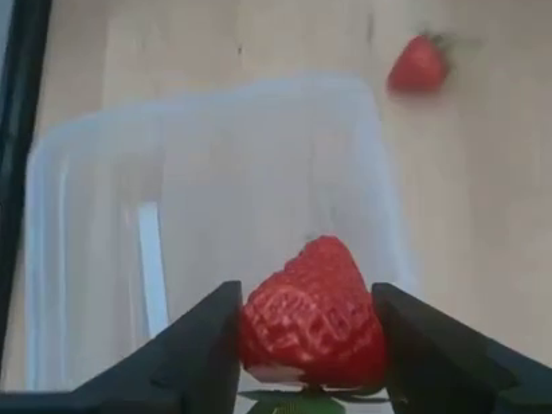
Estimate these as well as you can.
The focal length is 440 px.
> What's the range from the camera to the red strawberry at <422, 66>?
Maybe 10.2 in.
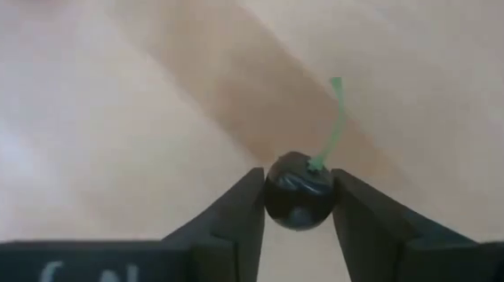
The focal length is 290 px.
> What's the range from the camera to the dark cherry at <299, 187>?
Maybe 3.6 in.
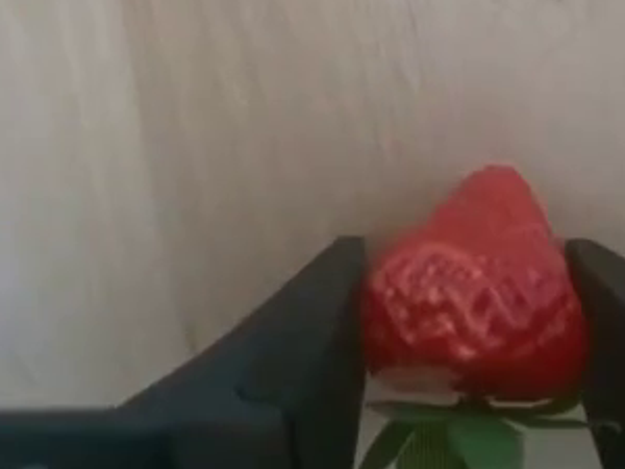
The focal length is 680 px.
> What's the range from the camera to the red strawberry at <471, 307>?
Maybe 3.3 in.
